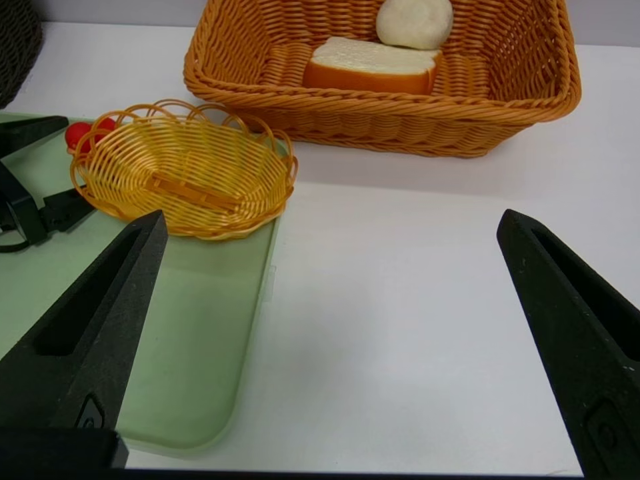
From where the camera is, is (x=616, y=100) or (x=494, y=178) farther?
(x=616, y=100)

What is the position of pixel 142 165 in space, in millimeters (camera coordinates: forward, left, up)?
(372, 157, 65)

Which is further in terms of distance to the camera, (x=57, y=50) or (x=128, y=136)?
(x=57, y=50)

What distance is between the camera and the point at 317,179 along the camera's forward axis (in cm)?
39.0

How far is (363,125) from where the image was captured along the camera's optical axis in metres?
0.360

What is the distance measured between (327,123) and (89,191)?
0.199m

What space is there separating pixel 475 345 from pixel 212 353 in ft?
0.620

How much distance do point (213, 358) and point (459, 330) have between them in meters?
0.179

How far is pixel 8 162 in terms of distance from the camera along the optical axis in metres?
0.402

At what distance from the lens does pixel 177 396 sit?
0.296 meters

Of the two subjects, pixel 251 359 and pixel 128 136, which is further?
pixel 128 136

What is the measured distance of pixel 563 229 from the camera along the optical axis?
14.19 inches

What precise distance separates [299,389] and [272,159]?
17.7 cm

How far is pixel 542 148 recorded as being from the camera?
1.322 feet

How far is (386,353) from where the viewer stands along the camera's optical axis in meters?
0.312

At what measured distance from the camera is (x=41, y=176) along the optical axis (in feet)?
1.289

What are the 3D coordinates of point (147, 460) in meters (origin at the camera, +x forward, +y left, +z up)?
(0.277, 0.114, -0.146)
